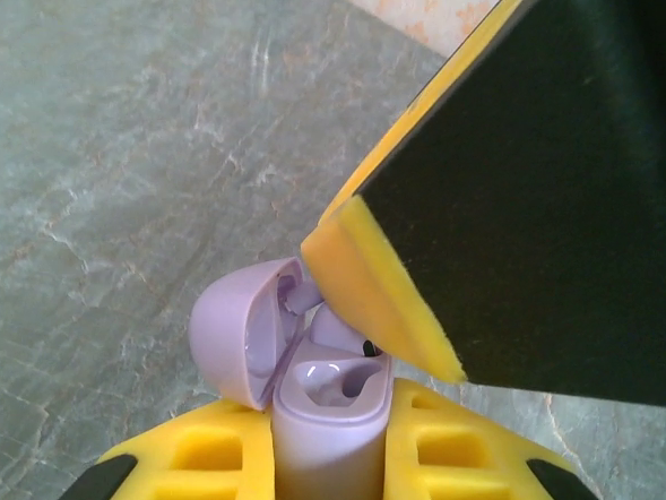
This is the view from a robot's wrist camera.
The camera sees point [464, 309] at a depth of 2.5 in.
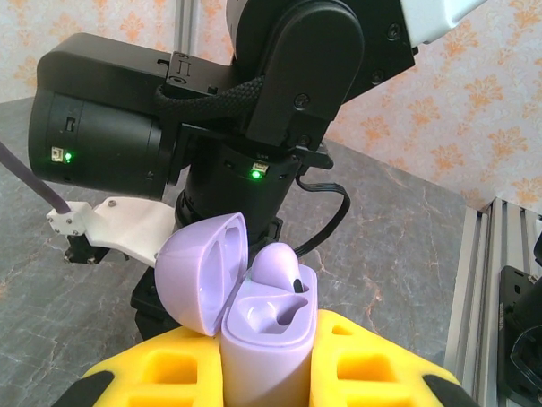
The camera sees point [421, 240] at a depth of 19.1 in.
